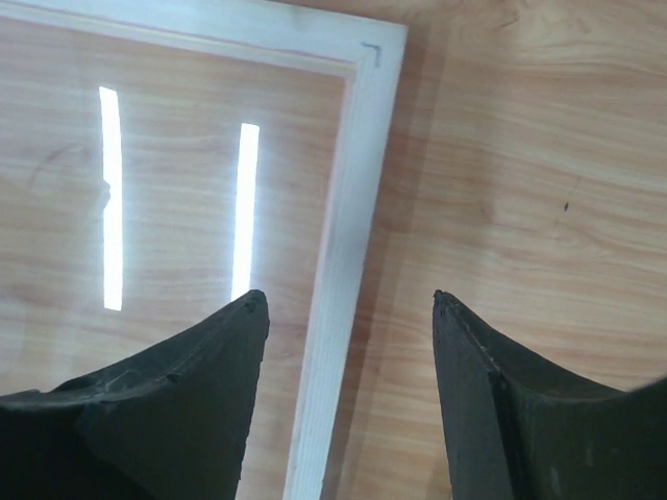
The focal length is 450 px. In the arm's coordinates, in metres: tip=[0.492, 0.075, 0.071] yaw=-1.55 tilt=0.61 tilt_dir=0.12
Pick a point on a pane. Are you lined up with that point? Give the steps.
Pane: at (89, 184)
Spot straight below the gripper: (358, 258)
Error right in the image ≈ -0.120 m
Error up in the image ≈ 0.033 m
Image right, in the arm's axes = (cos(yaw), sin(yaw)) = (cos(-1.55), sin(-1.55)) = (0.021, -1.000)
Image up, in the arm's axes = (-sin(yaw), cos(yaw)) = (1.000, 0.021)
Move = error right * image right + error up * image up = -0.120 * (0.021, -1.000) + 0.033 * (1.000, 0.021) = (0.030, 0.121) m
New position = tip + move = (0.492, 0.075) + (0.030, 0.121) = (0.522, 0.196) m
Distance to move = sqrt(0.030^2 + 0.121^2) = 0.125 m
Lined up (within 0.02 m)? 0.125 >= 0.02, so no
